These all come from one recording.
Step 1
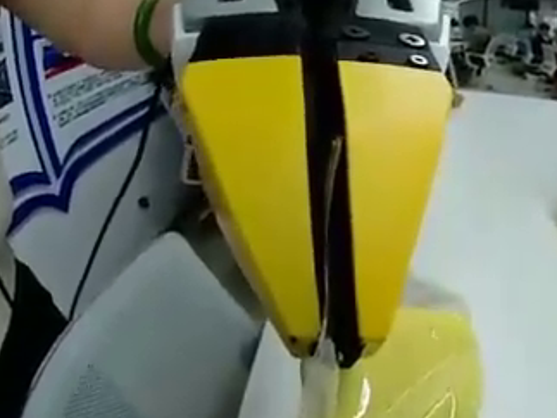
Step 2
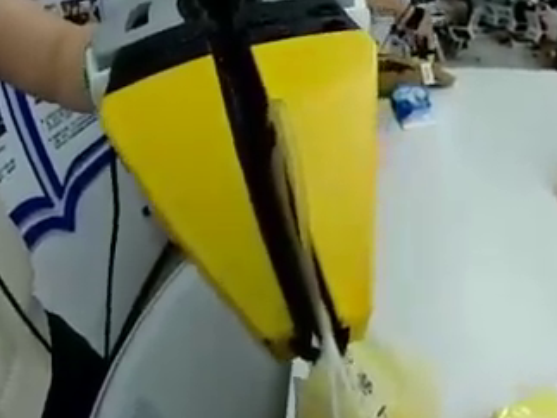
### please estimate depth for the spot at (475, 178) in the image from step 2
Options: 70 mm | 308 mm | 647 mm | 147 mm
647 mm

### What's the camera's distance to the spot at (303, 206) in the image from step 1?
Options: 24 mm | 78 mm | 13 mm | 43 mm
78 mm

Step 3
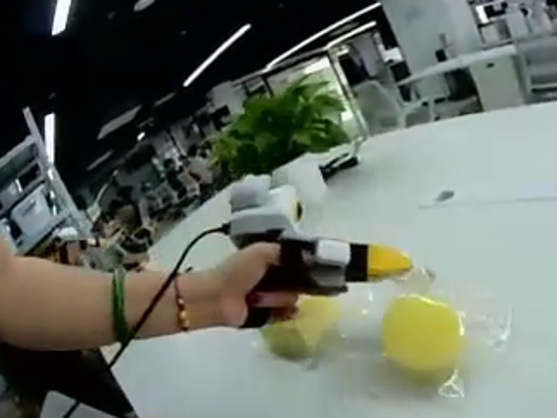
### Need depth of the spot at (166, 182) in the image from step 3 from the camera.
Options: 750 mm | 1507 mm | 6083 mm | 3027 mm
6083 mm

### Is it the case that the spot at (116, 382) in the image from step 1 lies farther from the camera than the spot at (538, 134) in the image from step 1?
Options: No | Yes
No

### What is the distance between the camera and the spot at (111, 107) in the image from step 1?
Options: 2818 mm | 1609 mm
1609 mm

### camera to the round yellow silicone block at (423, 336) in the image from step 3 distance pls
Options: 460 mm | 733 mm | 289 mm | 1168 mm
289 mm

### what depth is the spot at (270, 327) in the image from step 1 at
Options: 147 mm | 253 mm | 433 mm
433 mm

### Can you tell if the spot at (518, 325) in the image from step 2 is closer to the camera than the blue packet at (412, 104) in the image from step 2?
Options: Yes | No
Yes

